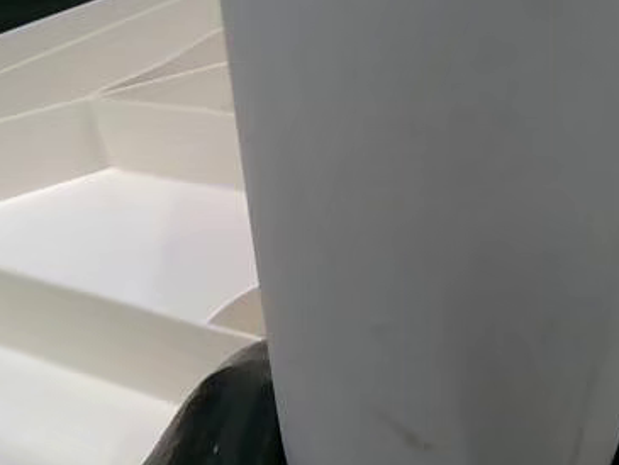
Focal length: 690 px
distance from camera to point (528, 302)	5.2 centimetres
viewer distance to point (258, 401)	6.6 centimetres
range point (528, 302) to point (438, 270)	0.7 centimetres
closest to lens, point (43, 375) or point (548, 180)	Point (548, 180)
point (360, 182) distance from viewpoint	5.2 centimetres
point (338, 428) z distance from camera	5.7 centimetres
